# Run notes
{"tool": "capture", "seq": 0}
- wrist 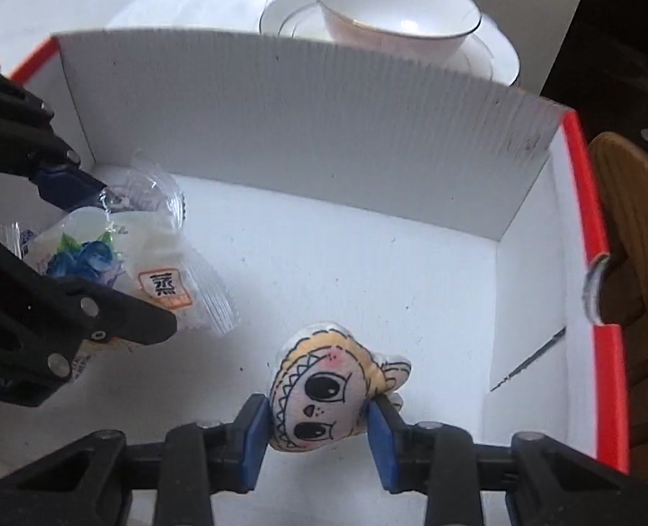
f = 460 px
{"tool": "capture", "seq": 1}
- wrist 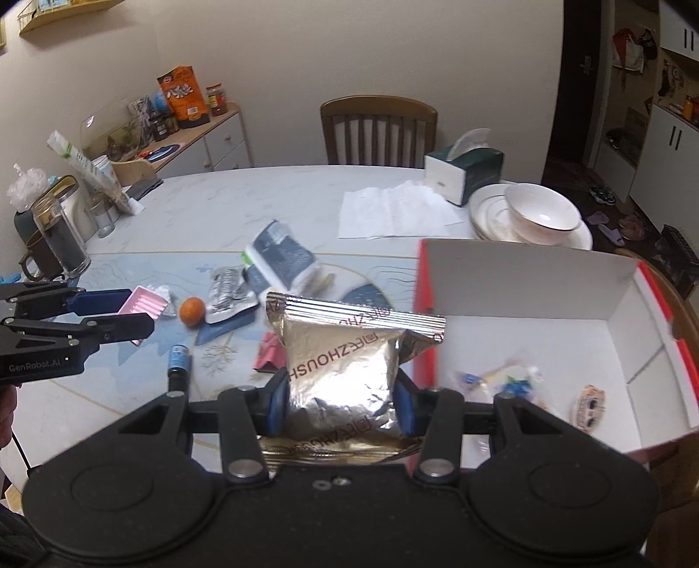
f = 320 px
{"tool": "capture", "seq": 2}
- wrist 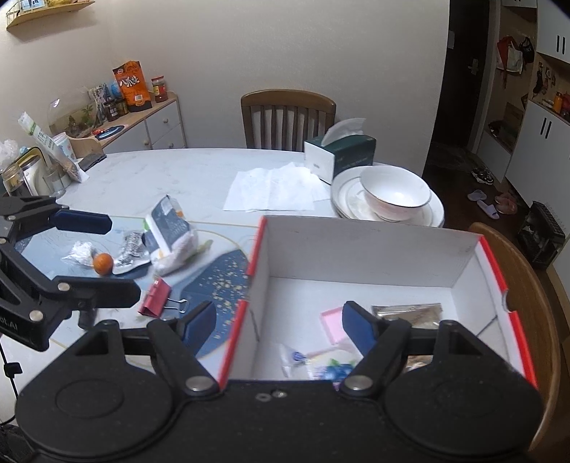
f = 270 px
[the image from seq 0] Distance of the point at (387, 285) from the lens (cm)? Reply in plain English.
The picture puts the point at (387, 285) at a depth of 25.5 centimetres.
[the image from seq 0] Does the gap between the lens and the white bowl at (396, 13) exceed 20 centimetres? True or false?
True
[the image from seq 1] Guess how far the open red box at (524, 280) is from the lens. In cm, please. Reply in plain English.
From where the picture was taken, the open red box at (524, 280) is about 31.3 centimetres away.
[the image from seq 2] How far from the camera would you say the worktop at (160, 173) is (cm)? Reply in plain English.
The worktop at (160, 173) is at a depth of 61.6 centimetres.
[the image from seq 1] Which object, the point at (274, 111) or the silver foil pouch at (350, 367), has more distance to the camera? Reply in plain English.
Out of the point at (274, 111) and the silver foil pouch at (350, 367), the one further from the camera is the point at (274, 111).
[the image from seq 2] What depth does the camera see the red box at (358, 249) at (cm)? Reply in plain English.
The red box at (358, 249) appears at a camera distance of 32.0 centimetres.
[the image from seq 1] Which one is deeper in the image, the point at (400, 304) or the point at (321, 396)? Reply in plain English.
Of the point at (321, 396) and the point at (400, 304), the more distant from the viewpoint is the point at (400, 304).
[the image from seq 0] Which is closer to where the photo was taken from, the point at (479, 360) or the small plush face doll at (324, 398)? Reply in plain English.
Measured from the camera, the closer of the point at (479, 360) and the small plush face doll at (324, 398) is the small plush face doll at (324, 398).
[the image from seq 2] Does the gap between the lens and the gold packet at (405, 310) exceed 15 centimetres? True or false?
True
